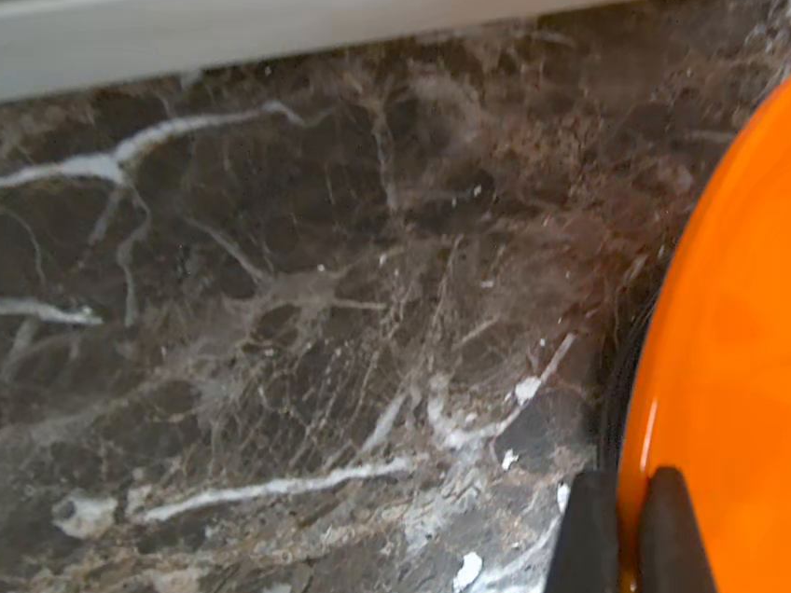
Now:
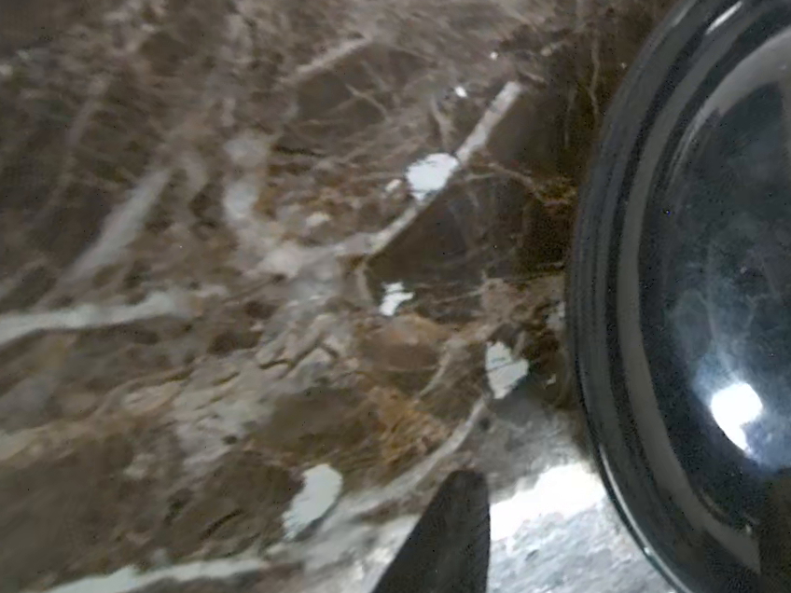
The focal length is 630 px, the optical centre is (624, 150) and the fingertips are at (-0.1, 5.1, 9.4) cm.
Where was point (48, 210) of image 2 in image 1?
[353, 418]
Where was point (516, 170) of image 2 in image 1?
[572, 384]
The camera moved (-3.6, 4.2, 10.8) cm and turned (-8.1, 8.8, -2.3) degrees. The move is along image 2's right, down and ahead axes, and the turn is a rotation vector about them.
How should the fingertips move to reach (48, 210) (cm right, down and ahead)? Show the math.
Match in image 1: (353, 418)
Lens distortion: small
With the camera's turn undone = (353, 418) rotated by (8.1, -8.8, 2.3) degrees = (237, 322)
Disparity in x = 237 − 48 = 189 px
Pixels from centre = 237 − 624 = -387 px
Depth = (focal length × move right − pixels from centre × move ahead) / disparity = (630 × (-3.6) − (-387) × 10.8) / 189 = (-2268 − (-4179.6)) / 189 = 1911.6 / 189 = 10.1 cm
Right of the camera = (x − centre x) × depth / focal length = (48 − 624) × 10.1 / 630 = -9.2 cm
Down from the camera = (y − centre y) × depth / focal length = (210 − 150) × 10.1 / 630 = 1.0 cm
Offset = (right, down, depth) − fingertips = (-9.2, 1.0, 10.1) − (-0.1, 5.1, 9.4) = (-9.1, -4.1, 0.7) cm
Is that point where the fingertips would close? no
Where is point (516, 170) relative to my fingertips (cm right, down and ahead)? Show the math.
Match in image 1: (572, 384)
Lens distortion: small, but non-square pixels can throw off triangulation
Depth ≈ 12.8 cm
Right of the camera = (x − centre x) × depth / focal length = (516 − 624) × 12.8 / 630 = -2.2 cm
Down from the camera = (y − centre y) × depth / focal length = (170 − 150) × 12.8 / 630 = 0.4 cm
Offset = (right, down, depth) − fingertips = (-2.2, 0.4, 12.8) − (-0.1, 5.1, 9.4) = (-2.1, -4.7, 3.4) cm
Is that point where the fingertips would close? no
